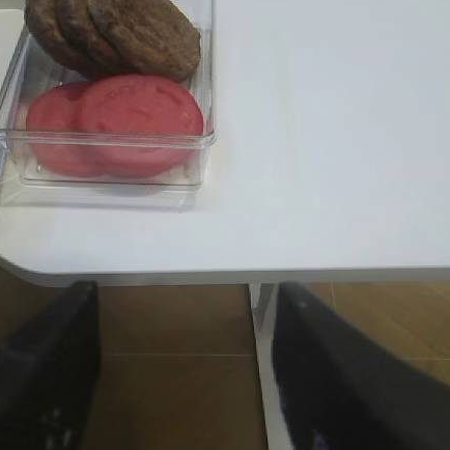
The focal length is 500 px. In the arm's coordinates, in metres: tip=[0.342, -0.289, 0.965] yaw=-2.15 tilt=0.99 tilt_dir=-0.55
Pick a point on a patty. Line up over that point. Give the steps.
Patty: pixel (135, 17)
Spot straight below the gripper: (197, 443)
Error right in the picture ≈ -0.042 m
Error up in the picture ≈ 0.280 m
Picture right, in the arm's axes = (cos(yaw), sin(yaw)) = (cos(-2.15), sin(-2.15)) = (-0.547, -0.837)
Picture up, in the arm's axes = (-sin(yaw), cos(yaw)) = (0.837, -0.547)
Move = error right × picture right + error up × picture up = -0.042 × (-0.547, -0.837) + 0.280 × (0.837, -0.547) = (0.257, -0.118) m
Goal = tip + move = (0.342, -0.289) + (0.257, -0.118) = (0.599, -0.407) m
Length of the move = √(0.257² + (-0.118)²) = 0.283 m
Already lined up (within 0.02 m)? 0.283 ≥ 0.02, so no
